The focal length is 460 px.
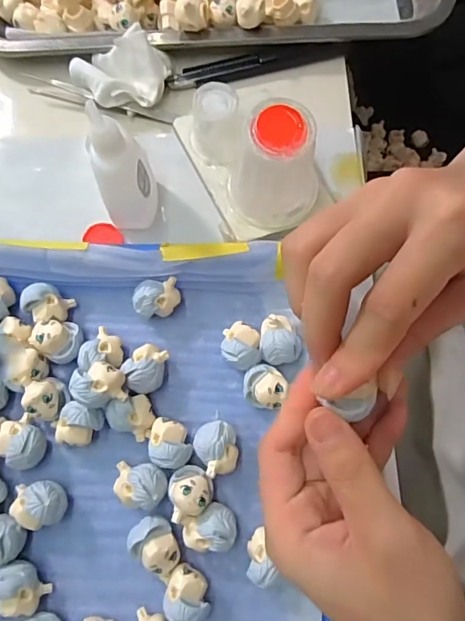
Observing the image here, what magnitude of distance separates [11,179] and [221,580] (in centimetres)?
28.4

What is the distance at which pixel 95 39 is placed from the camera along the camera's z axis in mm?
324

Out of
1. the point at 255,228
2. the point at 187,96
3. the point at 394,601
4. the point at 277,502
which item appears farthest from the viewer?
the point at 187,96

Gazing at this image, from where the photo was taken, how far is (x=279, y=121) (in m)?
0.25

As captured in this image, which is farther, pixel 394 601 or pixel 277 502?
pixel 277 502

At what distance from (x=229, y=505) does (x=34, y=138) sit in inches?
10.87

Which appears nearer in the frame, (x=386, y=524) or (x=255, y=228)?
(x=386, y=524)

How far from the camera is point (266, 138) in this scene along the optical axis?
0.24 meters

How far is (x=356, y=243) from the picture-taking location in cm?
16.3

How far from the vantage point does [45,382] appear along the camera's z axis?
25.7 centimetres

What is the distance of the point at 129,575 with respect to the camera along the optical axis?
0.820 ft

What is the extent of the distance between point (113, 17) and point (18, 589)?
355mm

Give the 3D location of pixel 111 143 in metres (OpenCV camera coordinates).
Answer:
(-0.063, -0.086, 0.241)

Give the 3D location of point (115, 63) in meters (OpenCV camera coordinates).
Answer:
(-0.081, -0.170, 0.320)

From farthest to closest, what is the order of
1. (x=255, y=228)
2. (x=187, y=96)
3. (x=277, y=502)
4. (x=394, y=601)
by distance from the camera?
1. (x=187, y=96)
2. (x=255, y=228)
3. (x=277, y=502)
4. (x=394, y=601)

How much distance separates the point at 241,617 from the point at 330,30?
14.72 inches

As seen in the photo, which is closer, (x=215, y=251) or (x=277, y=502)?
(x=277, y=502)

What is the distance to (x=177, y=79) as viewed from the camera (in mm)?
333

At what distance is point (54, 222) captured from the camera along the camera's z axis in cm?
30.4

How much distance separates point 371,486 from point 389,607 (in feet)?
0.13

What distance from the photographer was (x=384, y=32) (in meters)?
0.33

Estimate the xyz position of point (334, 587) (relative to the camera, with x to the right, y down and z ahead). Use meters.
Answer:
(0.037, 0.100, 0.168)

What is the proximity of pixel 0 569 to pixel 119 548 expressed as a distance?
59mm
